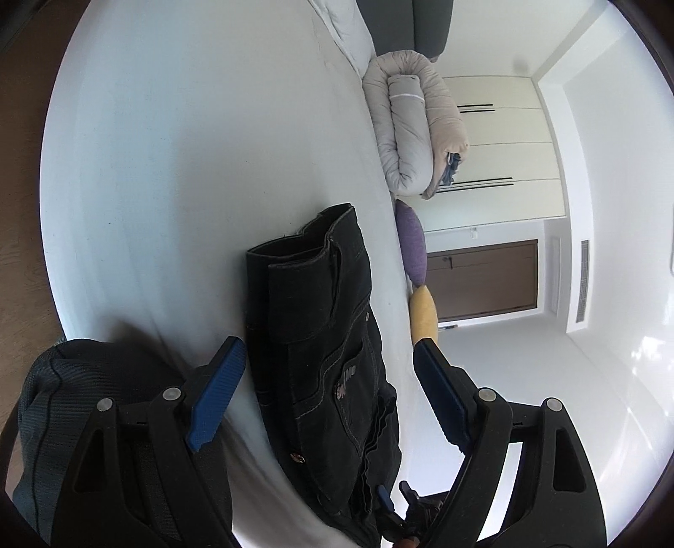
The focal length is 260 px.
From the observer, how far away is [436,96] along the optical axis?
115.6 centimetres

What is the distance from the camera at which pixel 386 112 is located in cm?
117.5

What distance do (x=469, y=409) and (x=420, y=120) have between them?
4.747 ft

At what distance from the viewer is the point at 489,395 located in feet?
0.216

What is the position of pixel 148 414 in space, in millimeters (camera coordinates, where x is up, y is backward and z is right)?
(-38, -54, -52)

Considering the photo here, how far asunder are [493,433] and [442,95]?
66.39 inches

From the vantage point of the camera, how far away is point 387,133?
120.2 centimetres

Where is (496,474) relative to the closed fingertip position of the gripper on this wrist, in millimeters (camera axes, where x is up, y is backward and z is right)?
(-10, 92, 38)

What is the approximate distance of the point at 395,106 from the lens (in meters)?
1.162

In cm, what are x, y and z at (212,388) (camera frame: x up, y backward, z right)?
(-3.8, -7.9, -4.2)

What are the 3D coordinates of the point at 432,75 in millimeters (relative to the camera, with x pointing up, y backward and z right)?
(1235, -1143, 606)

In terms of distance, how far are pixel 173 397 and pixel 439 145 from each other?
144.2 cm

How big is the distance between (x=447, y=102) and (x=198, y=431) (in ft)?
5.533

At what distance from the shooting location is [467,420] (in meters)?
0.062

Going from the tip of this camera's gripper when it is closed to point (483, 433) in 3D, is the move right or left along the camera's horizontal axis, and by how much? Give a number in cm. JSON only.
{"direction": "right", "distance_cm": 4.0}

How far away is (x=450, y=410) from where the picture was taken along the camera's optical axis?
0.072 meters

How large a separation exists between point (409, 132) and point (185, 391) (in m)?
1.419

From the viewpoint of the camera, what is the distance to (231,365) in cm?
9.9

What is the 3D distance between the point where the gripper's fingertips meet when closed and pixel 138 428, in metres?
0.097

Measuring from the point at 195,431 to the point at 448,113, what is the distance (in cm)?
160.3

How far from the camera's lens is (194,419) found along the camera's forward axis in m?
0.061
